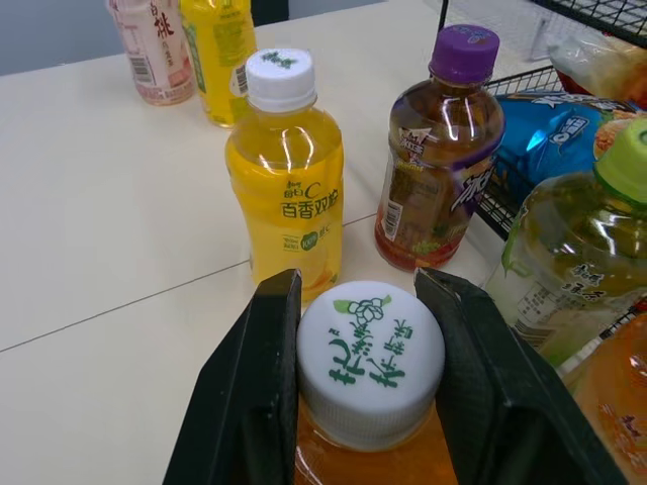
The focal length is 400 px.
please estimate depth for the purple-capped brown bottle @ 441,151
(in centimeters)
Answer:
20.7cm.
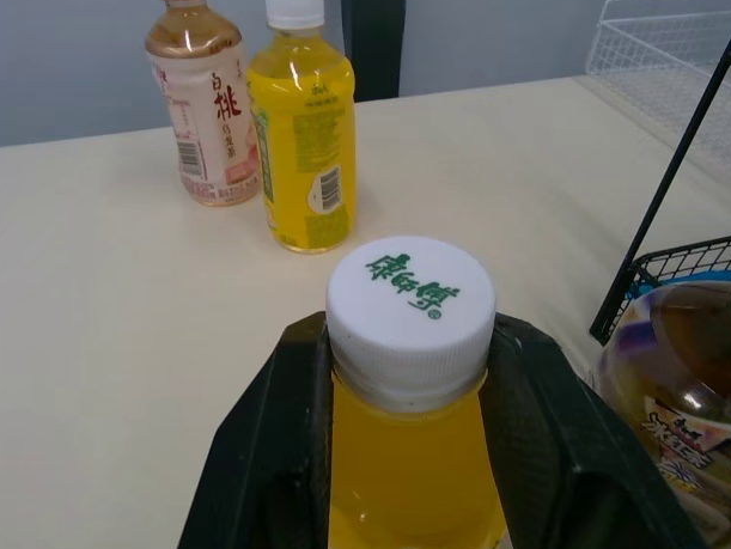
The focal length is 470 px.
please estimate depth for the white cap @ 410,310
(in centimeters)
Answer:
7.9cm.
